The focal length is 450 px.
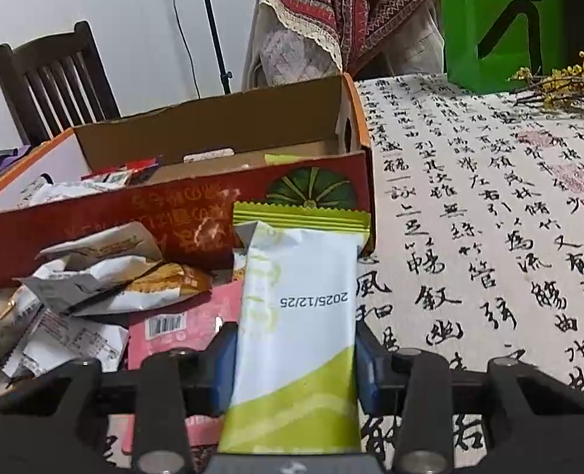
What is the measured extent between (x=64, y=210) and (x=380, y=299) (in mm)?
210

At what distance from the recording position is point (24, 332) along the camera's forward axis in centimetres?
23.1

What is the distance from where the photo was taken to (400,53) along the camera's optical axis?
1170mm

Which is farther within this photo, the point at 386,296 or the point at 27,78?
the point at 27,78

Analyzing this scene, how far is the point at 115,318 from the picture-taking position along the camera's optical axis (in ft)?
0.771

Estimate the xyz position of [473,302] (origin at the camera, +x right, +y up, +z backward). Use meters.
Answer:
(0.098, -0.036, -0.227)

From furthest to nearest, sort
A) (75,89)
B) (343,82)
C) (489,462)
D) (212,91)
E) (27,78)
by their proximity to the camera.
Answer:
(212,91)
(75,89)
(27,78)
(343,82)
(489,462)

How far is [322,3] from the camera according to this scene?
3.533 feet

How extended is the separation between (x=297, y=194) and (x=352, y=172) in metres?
0.034

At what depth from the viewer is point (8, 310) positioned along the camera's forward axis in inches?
8.67

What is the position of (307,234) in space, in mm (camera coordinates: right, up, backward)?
(6, 1, -160)

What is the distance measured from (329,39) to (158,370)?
1108 mm

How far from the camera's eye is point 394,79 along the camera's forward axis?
0.661m

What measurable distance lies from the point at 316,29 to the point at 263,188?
0.961m

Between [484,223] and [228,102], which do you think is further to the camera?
[228,102]

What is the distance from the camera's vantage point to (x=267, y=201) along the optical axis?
0.263m

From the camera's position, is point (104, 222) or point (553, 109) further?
point (553, 109)

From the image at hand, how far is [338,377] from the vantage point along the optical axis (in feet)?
0.381

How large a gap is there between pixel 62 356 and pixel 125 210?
101 millimetres

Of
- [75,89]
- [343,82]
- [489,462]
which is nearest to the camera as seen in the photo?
[489,462]

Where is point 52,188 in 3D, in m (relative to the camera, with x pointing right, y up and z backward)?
(-0.210, 0.042, -0.350)

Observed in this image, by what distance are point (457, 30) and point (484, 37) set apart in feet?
0.162

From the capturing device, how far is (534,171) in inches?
13.34
